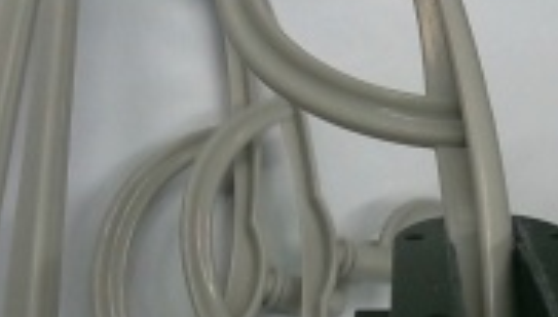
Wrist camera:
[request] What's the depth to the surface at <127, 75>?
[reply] ~26.0 centimeters.
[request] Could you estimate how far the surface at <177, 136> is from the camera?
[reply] ~25.3 centimeters.
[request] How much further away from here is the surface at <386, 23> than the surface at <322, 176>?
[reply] ~7.5 centimeters.
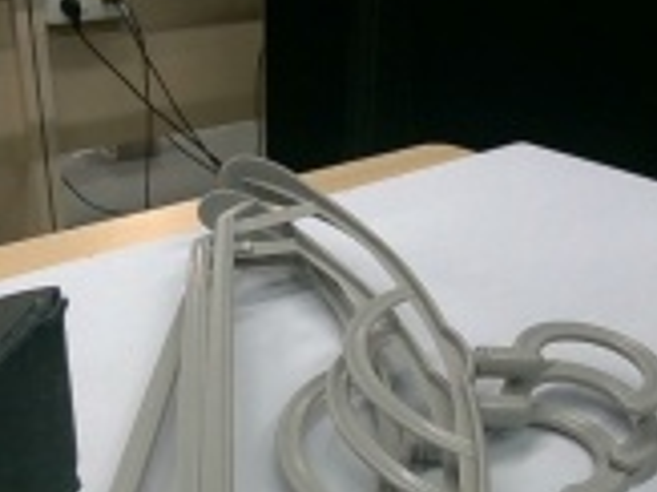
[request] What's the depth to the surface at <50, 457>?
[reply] ~9.3 centimeters.
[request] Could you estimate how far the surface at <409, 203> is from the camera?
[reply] ~61.0 centimeters.
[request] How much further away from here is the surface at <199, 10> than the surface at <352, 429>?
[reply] ~161.7 centimeters.
